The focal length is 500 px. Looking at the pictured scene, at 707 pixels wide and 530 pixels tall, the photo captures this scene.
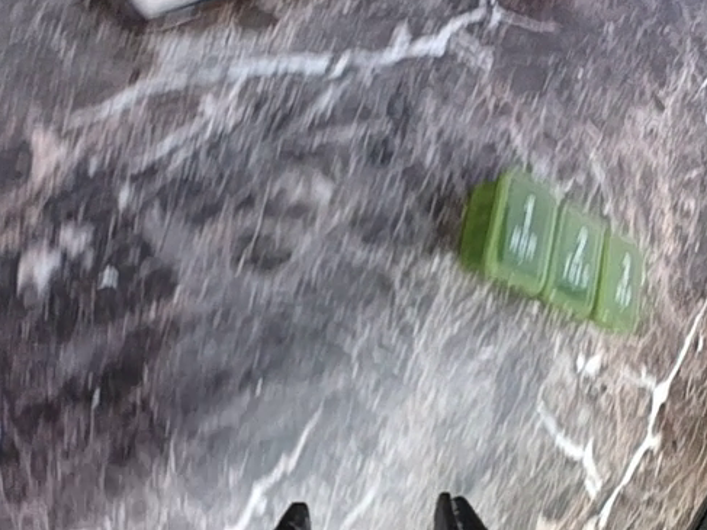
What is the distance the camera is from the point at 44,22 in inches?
5.11

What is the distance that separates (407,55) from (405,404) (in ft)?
0.434

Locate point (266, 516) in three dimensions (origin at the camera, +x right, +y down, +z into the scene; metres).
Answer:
(-0.029, 0.081, 0.146)

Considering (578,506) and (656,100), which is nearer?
(578,506)

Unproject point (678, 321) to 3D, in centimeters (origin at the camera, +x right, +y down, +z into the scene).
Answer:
(18.8, 3.4, 24.6)

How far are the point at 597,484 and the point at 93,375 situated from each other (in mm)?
223

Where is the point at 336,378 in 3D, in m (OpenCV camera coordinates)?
(-0.006, 0.037, 0.161)

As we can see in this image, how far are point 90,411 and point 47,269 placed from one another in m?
0.043

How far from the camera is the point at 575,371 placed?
205mm

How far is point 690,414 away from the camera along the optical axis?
0.247 meters

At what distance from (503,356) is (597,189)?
10.1 centimetres

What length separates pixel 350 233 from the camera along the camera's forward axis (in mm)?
167

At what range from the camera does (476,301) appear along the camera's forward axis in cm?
18.6

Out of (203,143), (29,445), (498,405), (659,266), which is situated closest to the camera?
(29,445)

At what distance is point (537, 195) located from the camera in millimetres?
172

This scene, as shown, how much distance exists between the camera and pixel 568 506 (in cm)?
19.9

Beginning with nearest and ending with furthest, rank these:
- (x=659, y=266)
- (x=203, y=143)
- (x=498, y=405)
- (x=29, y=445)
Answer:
1. (x=29, y=445)
2. (x=203, y=143)
3. (x=498, y=405)
4. (x=659, y=266)

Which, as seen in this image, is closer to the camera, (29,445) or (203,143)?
(29,445)

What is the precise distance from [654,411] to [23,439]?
0.934 feet

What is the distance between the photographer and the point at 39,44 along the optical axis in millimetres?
129

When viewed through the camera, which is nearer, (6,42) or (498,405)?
(6,42)

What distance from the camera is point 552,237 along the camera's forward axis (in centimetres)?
17.3
